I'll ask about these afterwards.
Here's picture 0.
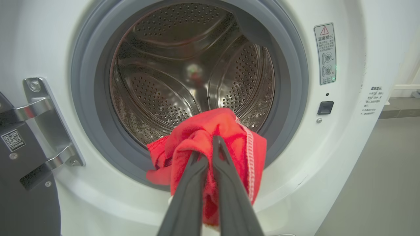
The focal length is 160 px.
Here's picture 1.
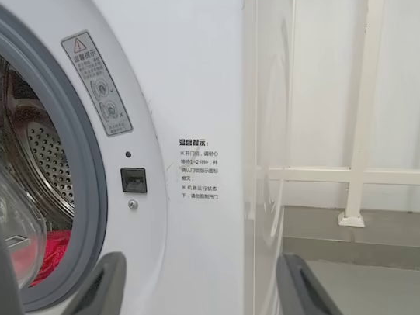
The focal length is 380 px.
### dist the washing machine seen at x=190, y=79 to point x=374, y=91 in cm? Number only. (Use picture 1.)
99.1

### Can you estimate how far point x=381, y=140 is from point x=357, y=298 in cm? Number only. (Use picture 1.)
54.0

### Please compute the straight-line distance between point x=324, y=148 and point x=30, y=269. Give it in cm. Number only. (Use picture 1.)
106.4

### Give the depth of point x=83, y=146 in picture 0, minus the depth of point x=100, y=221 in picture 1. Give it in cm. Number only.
-10.7

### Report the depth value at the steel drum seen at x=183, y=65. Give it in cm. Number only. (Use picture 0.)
54.0

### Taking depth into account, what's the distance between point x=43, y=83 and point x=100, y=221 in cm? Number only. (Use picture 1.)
12.8

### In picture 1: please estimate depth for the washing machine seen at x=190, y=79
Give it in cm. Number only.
27.9

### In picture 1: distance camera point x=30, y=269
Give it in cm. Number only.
41.6

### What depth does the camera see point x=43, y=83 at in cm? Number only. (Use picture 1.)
32.4

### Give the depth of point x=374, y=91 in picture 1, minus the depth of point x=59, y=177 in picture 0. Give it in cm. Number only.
89.9

